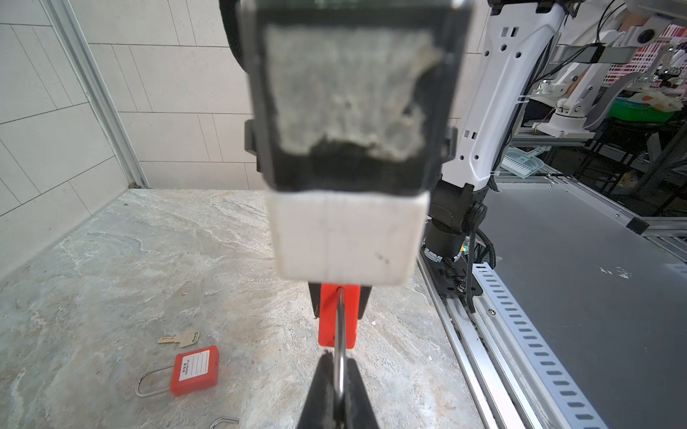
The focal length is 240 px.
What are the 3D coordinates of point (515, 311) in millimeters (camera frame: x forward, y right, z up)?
(372, 287, -121)

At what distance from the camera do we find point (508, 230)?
53.5 centimetres

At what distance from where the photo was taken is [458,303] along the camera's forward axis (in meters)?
0.385

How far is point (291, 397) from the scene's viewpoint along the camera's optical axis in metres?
0.280

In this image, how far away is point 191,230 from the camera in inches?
20.52

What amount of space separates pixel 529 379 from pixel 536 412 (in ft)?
0.112

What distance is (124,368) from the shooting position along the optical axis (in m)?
0.302

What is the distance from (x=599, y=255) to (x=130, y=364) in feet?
2.686

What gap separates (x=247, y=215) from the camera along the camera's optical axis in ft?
1.863

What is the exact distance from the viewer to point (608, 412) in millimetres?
271

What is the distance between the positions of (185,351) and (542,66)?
55.7 centimetres

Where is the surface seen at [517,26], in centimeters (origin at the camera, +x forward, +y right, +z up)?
(26.8, 20.8, 21.0)

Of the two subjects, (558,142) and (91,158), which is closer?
(91,158)

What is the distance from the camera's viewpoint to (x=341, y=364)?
0.266 feet

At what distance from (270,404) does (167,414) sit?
112mm

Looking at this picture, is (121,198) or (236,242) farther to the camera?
(121,198)

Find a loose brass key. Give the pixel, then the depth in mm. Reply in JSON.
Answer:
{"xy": [180, 338], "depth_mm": 331}

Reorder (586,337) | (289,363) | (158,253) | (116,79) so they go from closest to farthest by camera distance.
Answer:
1. (289,363)
2. (586,337)
3. (158,253)
4. (116,79)
